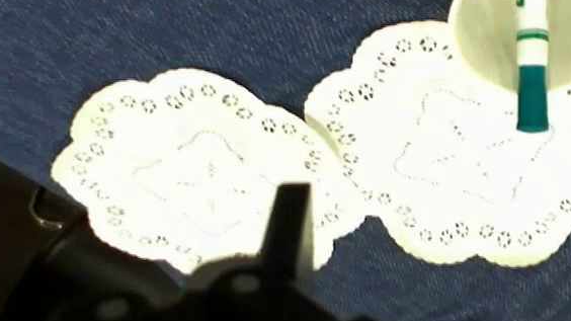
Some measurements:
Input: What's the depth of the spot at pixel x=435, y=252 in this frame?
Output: 62.1 centimeters.
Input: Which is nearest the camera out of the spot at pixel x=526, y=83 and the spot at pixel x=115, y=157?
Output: The spot at pixel x=526, y=83.
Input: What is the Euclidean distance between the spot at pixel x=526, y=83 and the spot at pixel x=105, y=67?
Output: 29.7 centimeters.
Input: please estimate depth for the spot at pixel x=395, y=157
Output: 55.1 centimeters.
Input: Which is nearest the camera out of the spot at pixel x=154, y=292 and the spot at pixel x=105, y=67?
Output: The spot at pixel x=105, y=67.
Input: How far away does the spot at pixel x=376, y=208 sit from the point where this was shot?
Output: 59.4 centimeters.
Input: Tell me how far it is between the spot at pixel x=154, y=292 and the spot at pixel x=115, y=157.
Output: 62.7 centimeters.
